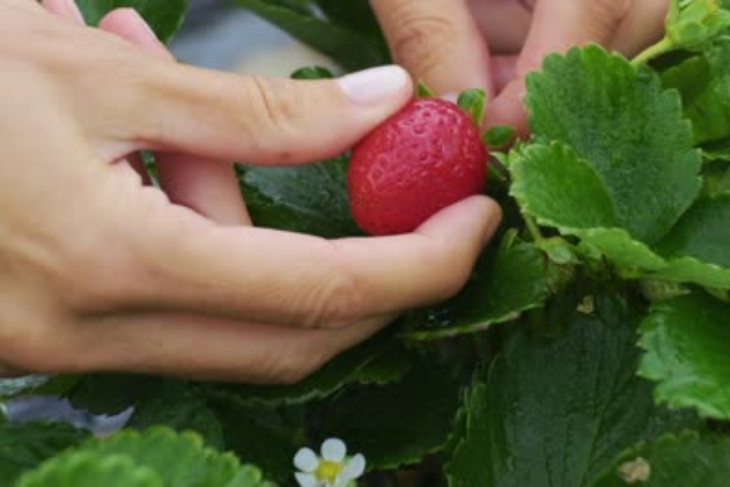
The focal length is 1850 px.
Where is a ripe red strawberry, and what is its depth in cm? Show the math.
Pixel: (415, 166)
Edge pixels: (354, 216), (470, 122)
Size in pixels = √((470 - 354)² + (216 - 122)²) = 149 px
True size ≈ 3.5 cm
Distance from the camera = focal length · true size / size in pixels = 1850 · 3.5 / 149 = 43.5 cm
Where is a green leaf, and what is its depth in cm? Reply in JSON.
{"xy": [688, 240], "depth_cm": 42.8}
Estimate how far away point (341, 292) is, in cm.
41.7
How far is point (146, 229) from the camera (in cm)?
40.7
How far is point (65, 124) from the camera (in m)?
0.41
